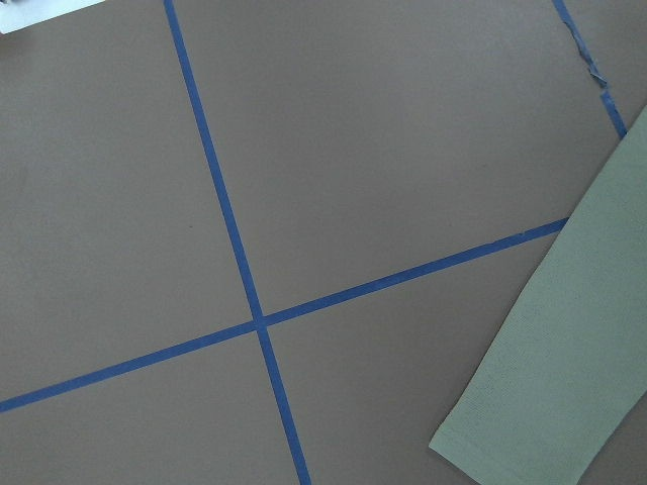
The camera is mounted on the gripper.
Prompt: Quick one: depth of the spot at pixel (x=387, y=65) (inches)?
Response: 19.4 in from the camera.

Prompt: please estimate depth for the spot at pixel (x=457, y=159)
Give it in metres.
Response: Somewhere near 0.470 m.

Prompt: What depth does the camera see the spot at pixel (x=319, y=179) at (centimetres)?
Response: Maybe 47.2 cm.

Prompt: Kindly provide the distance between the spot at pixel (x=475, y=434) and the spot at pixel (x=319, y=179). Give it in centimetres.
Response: Straight line: 27.9 cm.

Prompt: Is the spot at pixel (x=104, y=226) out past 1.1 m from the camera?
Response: No

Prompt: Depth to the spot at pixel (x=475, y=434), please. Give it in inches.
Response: Roughly 16.5 in from the viewpoint.

